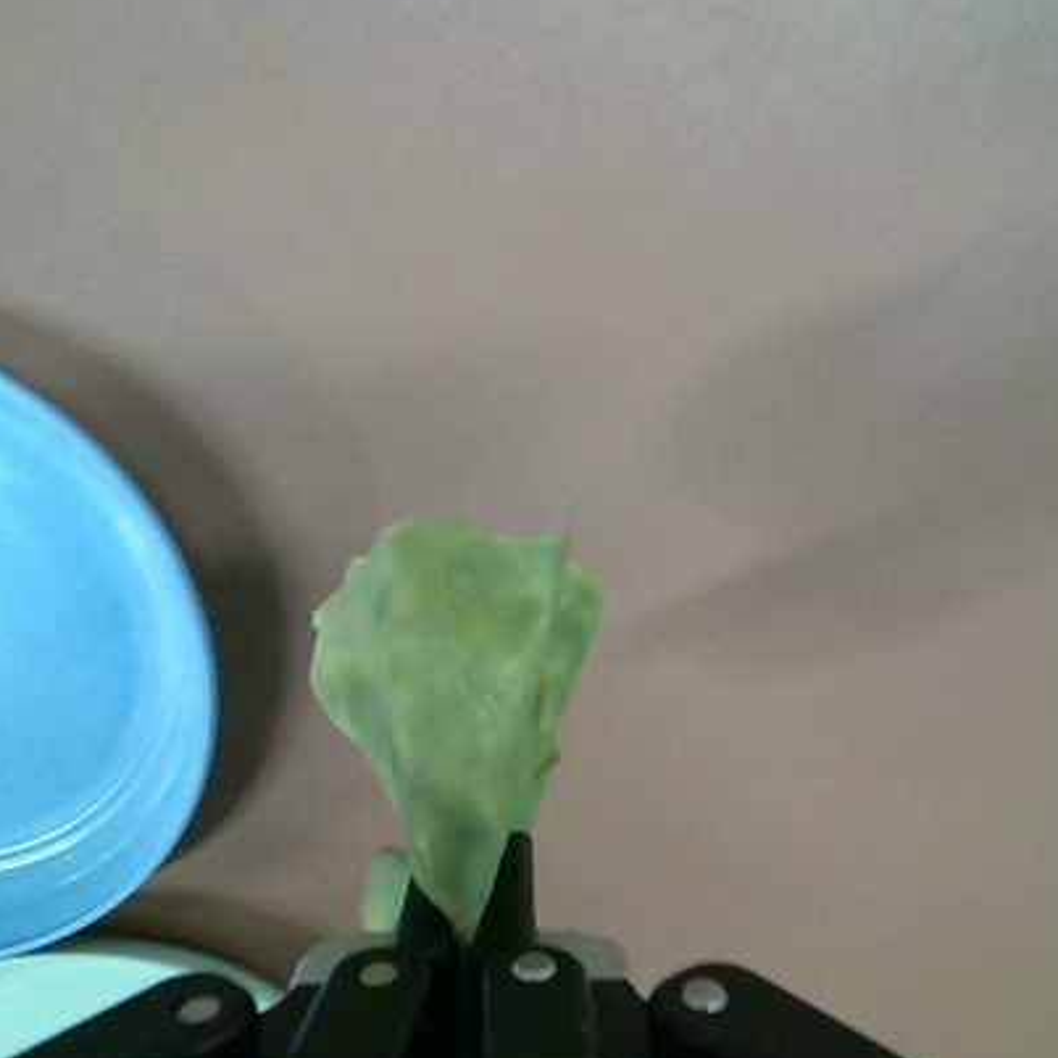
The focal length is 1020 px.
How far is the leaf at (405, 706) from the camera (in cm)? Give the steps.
True span ~ 3.8 cm
Edge pixels: (312, 678), (559, 752)
Span in the image = sqrt((559 - 312)**2 + (752 - 678)**2) = 258 px
Depth = focal length * true span / span in the image = 1020 * 3.8 / 258 = 15.0 cm
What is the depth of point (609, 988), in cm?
12.1
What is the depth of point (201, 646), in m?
0.274
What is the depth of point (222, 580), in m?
0.295
